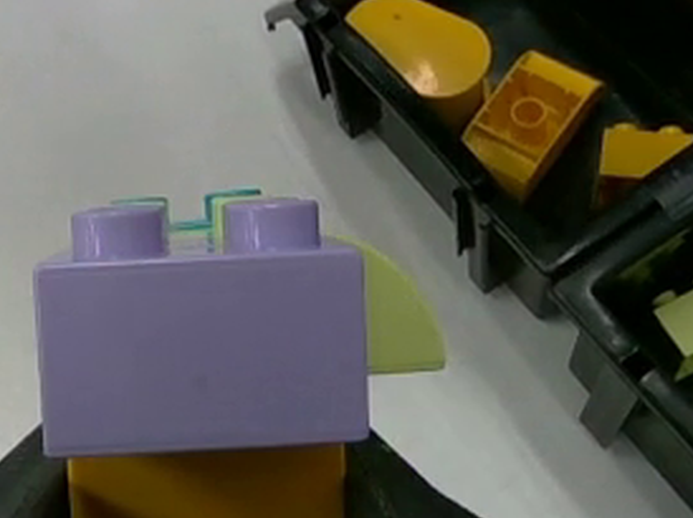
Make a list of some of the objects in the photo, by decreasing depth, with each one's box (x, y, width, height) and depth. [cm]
1. yellow rounded toy block: [331, 238, 114, 136], 12.8 cm
2. light green rounded piece: [114, 187, 331, 187], 12.8 cm

